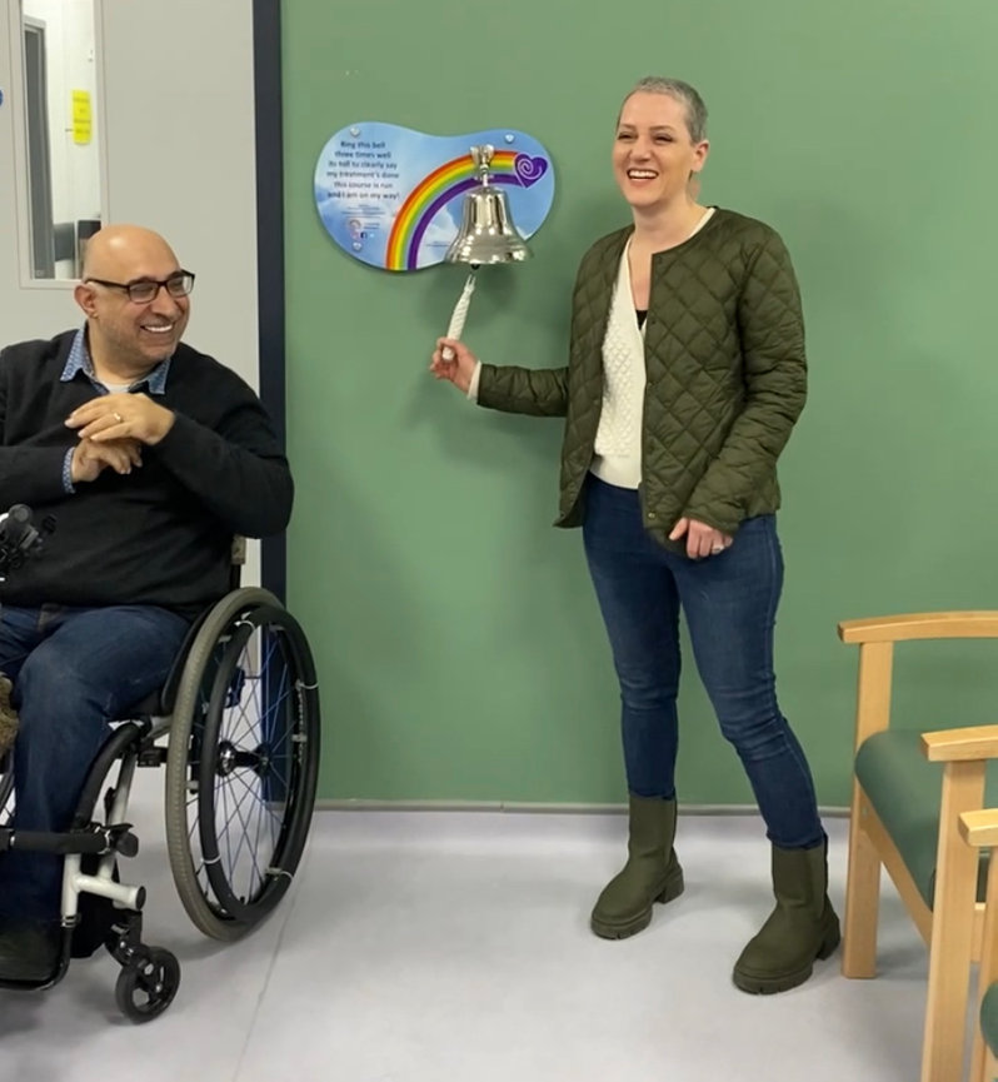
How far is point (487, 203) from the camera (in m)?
2.13
